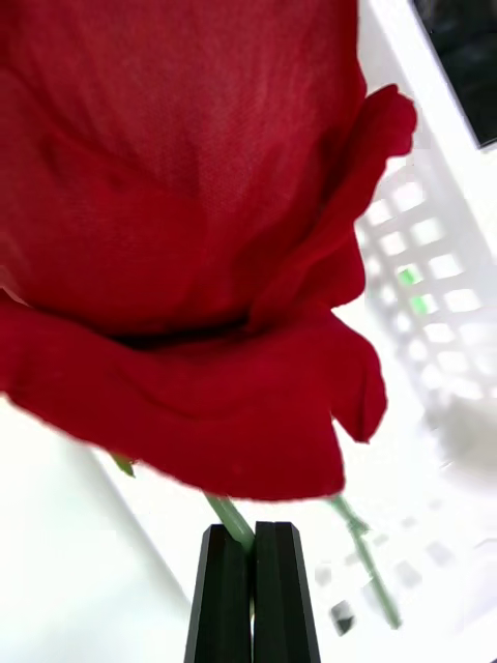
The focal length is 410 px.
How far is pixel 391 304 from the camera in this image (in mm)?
321

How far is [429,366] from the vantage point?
0.328 m

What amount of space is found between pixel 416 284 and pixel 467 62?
0.614ft

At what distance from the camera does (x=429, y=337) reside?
317mm

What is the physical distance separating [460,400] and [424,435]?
4.0 cm

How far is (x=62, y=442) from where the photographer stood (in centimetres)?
30.2

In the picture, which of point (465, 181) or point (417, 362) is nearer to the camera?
point (465, 181)

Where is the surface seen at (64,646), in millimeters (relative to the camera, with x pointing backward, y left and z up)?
(-311, 138, -243)

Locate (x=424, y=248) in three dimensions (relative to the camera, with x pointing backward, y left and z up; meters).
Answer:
(-0.269, -0.120, 0.056)

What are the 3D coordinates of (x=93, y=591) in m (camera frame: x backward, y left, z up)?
(-0.312, 0.116, -0.200)

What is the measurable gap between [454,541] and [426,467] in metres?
0.077

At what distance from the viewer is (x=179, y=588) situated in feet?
1.052

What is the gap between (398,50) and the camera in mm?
207

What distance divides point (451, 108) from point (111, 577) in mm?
388

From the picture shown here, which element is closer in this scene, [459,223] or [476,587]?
[459,223]

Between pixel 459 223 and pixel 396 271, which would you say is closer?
pixel 459 223

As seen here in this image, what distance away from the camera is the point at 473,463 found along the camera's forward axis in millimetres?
334

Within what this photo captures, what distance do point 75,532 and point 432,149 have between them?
13.90 inches

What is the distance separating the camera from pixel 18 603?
1.001 feet

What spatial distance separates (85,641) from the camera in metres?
0.313

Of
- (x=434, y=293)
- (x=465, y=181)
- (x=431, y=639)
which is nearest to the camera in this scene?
(x=465, y=181)

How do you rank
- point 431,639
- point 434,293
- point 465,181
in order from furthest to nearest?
point 431,639 → point 434,293 → point 465,181

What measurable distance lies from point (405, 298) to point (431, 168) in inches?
4.45
